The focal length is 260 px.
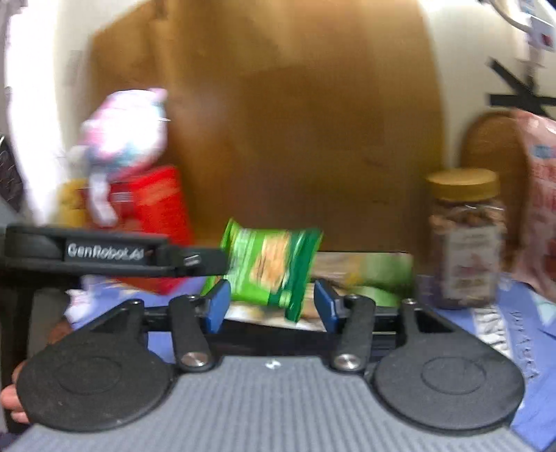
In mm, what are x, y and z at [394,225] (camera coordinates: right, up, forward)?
(183, -3, 355)

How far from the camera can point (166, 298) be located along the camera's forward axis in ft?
1.274

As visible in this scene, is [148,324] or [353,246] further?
[353,246]

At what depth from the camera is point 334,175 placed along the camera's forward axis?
0.355 m

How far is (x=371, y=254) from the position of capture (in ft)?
0.905

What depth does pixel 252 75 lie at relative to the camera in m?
0.325

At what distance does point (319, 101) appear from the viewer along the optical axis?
1.025 ft

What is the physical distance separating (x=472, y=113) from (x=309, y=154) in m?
0.248

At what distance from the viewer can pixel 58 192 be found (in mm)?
579

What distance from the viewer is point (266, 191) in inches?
15.92

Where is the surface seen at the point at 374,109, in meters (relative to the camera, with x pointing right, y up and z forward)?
(0.133, 0.147, 0.291)

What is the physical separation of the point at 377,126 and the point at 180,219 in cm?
33.8

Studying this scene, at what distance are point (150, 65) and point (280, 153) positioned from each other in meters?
0.298

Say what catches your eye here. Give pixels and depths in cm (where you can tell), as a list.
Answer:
- green snack packet (269, 269)
- glass jar (464, 240)
- open dark box (365, 274): 28.7 cm

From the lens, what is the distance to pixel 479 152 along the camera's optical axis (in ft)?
0.840

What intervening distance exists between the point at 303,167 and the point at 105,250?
301mm

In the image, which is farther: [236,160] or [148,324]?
[236,160]
